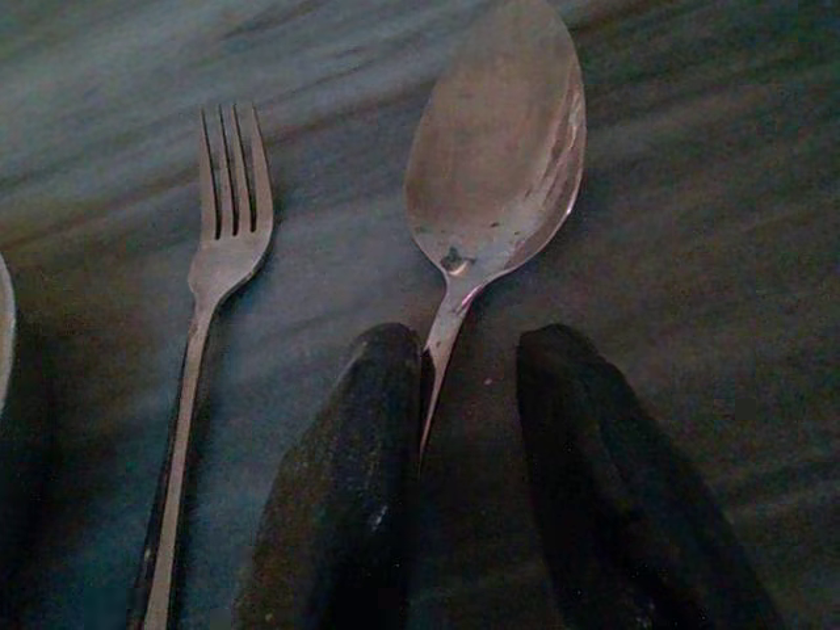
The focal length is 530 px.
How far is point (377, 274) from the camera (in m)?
0.117
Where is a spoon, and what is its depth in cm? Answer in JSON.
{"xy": [499, 143], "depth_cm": 12.4}
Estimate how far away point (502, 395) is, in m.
0.097
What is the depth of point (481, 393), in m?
0.099
